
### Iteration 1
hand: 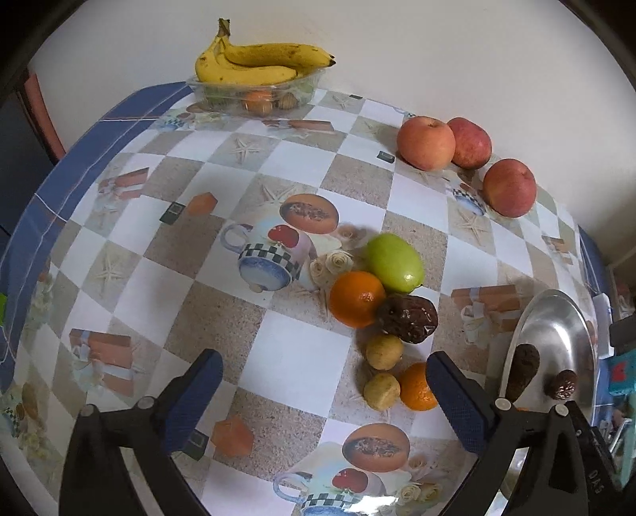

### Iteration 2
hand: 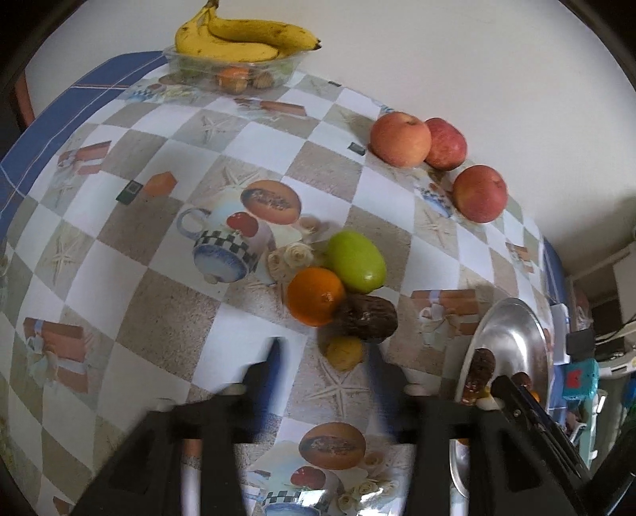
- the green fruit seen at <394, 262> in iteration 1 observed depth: 16.4 cm
